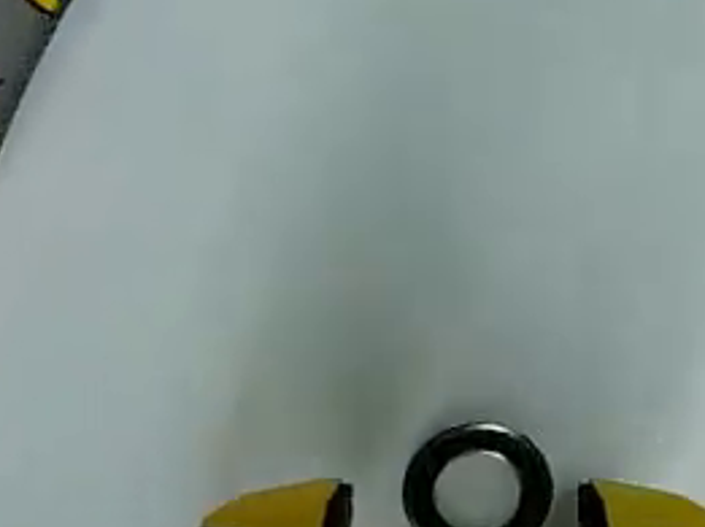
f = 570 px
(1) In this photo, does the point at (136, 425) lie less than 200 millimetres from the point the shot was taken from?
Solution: yes
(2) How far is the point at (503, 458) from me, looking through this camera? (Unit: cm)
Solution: 12.7
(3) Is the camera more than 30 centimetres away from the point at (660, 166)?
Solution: no
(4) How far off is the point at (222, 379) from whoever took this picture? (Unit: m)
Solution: 0.143
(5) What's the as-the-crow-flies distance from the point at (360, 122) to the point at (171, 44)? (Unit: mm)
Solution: 68
